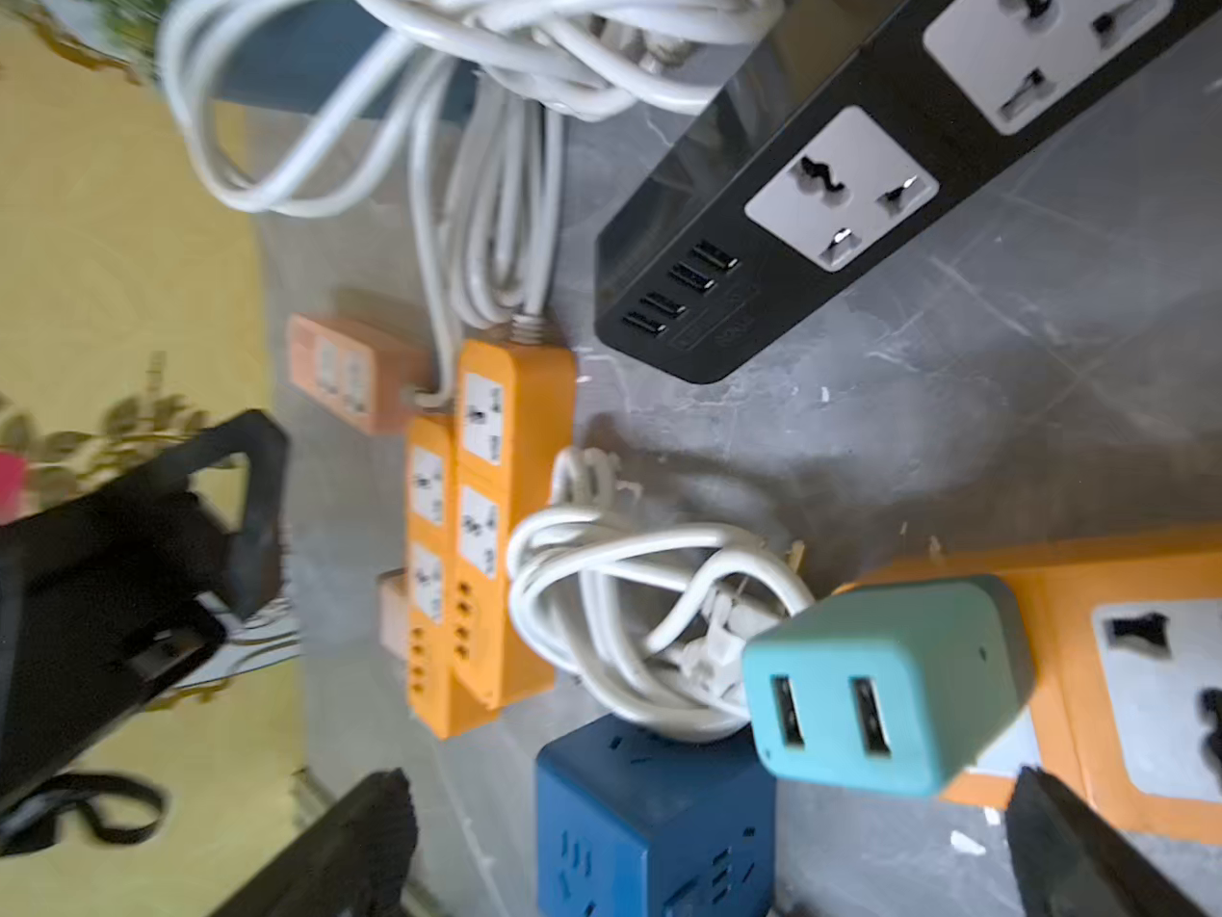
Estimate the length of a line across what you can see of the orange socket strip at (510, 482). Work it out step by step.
Physical size ≈ 15.4 cm
Opposite edges: (500, 706), (517, 345)
Apparent size = sqrt((517 - 500)^2 + (706 - 345)^2) = 361 px
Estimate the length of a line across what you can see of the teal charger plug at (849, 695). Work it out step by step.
Physical size ≈ 5.6 cm
Opposite edges: (748, 705), (1031, 678)
Apparent size = sqrt((1031 - 748)^2 + (705 - 678)^2) = 284 px
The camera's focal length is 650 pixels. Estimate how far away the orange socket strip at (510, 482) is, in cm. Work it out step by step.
Depth = focal length * physical size / apparent size = 650 * 15.4 / 361 = 27.7 cm
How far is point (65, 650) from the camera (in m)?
0.180
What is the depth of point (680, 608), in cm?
21.8
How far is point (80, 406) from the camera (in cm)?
54.9
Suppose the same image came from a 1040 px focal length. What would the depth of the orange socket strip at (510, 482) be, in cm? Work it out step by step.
Depth = focal length * physical size / apparent size = 1040 * 15.4 / 361 = 44.4 cm
